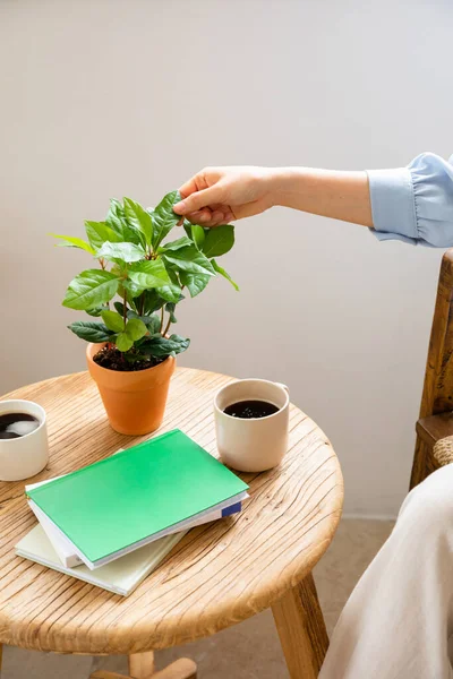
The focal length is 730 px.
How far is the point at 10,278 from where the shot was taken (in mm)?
1647

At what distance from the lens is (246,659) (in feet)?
4.70

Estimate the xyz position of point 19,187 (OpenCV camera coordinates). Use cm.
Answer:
(-44, -32, 156)

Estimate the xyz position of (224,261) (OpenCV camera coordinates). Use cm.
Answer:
(0, -17, 161)

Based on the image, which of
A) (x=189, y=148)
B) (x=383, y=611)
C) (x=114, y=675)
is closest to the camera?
(x=383, y=611)

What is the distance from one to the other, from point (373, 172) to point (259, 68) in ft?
1.46

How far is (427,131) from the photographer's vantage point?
1462mm

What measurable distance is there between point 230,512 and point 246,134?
2.89ft

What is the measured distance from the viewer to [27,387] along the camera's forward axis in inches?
44.8

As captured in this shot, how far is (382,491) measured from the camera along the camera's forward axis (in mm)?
1854

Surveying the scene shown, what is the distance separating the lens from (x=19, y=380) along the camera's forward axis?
1.78 m

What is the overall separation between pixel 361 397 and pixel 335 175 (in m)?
0.75

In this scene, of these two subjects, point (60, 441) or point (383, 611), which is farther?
point (60, 441)

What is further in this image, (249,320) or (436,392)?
(249,320)

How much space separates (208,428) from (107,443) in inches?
5.6

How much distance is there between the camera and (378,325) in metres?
1.65

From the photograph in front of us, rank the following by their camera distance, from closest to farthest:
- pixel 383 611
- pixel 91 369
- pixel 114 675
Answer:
pixel 383 611
pixel 91 369
pixel 114 675

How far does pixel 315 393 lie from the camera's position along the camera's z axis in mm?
1745

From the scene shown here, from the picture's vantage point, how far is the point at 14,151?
1521 mm

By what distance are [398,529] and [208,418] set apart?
13.0 inches

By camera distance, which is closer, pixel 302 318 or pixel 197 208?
pixel 197 208

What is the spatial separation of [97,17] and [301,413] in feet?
2.85

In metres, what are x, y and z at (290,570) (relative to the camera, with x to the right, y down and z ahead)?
(0.07, 0.25, 0.78)
